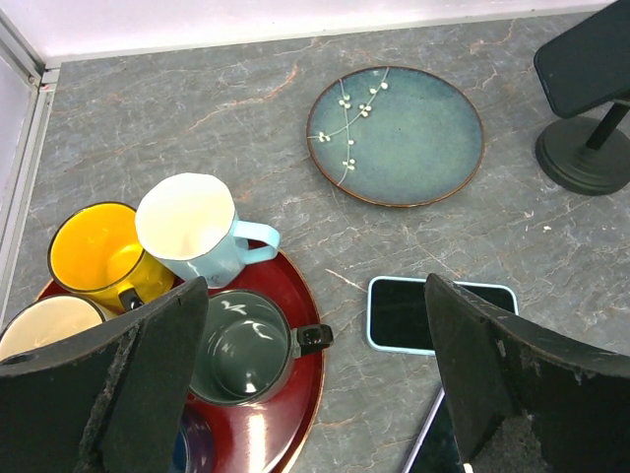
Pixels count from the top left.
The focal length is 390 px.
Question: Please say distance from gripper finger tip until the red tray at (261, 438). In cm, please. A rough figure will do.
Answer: Roughly 26 centimeters

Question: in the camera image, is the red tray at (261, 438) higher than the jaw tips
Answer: No

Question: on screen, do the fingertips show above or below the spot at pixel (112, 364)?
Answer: Above

